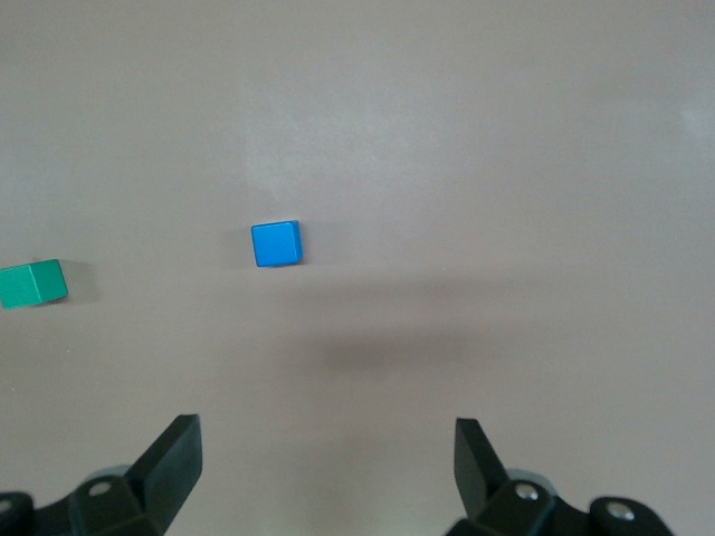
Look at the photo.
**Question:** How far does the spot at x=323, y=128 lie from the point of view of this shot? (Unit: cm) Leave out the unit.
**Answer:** 53.6

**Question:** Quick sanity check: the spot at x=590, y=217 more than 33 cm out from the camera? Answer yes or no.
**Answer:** Yes

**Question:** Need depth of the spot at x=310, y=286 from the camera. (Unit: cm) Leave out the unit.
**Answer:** 56.6

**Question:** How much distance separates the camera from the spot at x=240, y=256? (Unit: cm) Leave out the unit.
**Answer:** 56.1

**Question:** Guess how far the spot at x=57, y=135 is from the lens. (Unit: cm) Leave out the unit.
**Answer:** 54.1

